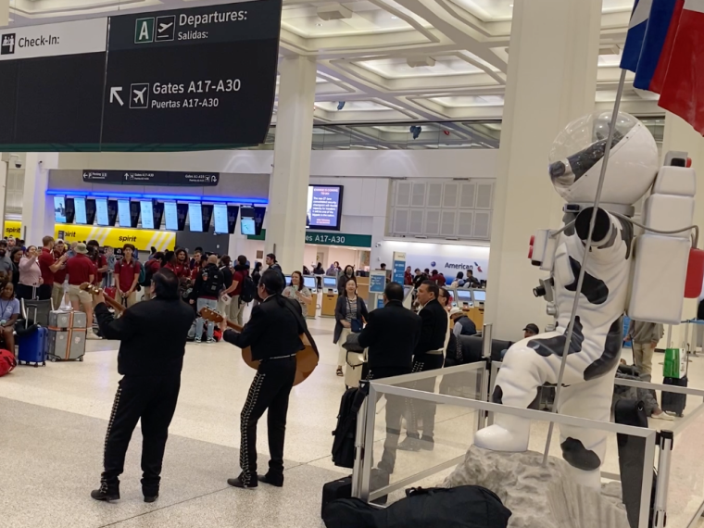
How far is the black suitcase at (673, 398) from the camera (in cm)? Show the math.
Endpoints: (683, 376), (680, 417)
Physical size ≈ 28.5 cm
Size in pixels = √((683 - 680)² + (417 - 376)²) = 41 px
Focal length ≈ 780 px
Distance from the camera = focal length × physical size / size in pixels = 780 × 28.5 / 41 = 542.2 cm
